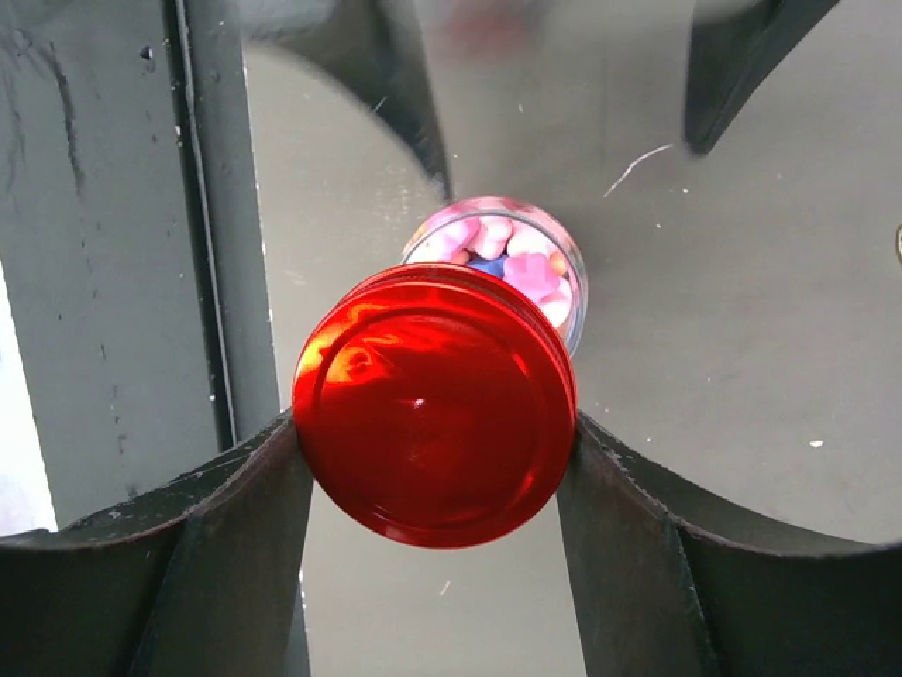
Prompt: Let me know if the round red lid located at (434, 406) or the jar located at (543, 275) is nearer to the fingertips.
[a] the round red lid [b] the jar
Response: a

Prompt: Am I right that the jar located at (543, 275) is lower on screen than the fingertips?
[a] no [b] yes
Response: a

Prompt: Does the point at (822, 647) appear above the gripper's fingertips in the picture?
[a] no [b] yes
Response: a

